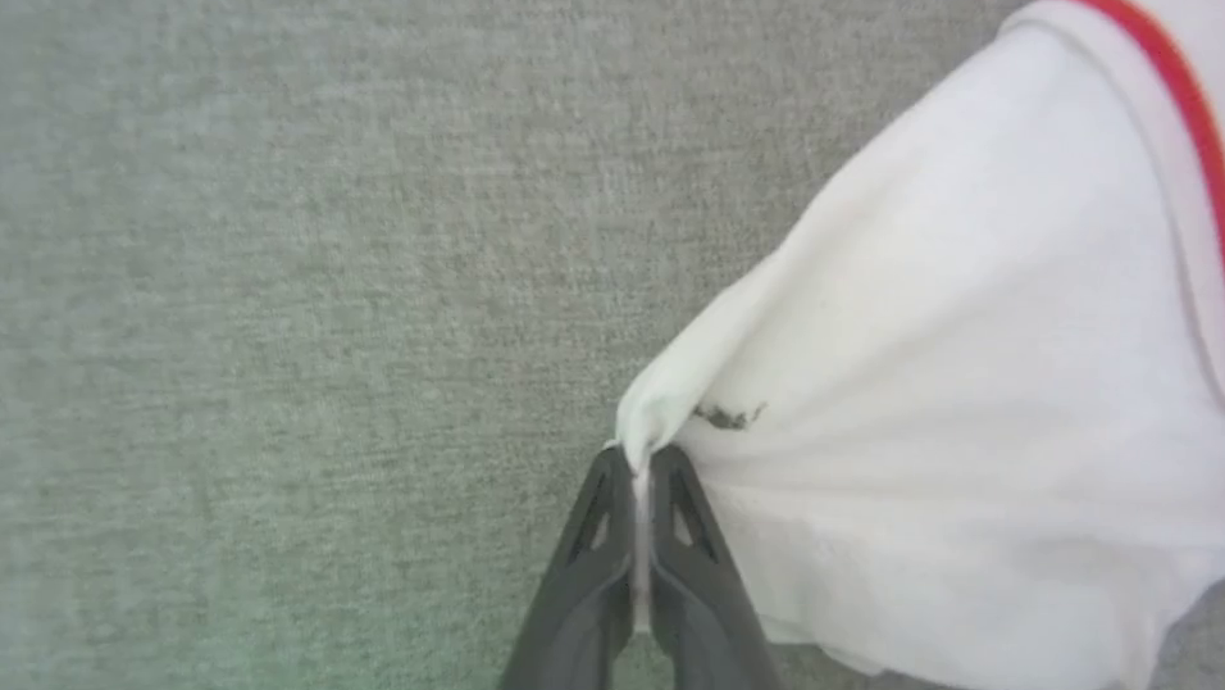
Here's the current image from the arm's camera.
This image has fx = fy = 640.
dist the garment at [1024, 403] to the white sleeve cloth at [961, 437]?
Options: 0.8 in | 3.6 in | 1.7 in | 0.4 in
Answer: 0.4 in
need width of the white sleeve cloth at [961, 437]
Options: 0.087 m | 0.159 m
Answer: 0.087 m
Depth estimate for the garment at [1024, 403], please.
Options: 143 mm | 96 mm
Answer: 96 mm
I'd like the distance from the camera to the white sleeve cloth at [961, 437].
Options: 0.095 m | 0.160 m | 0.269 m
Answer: 0.095 m
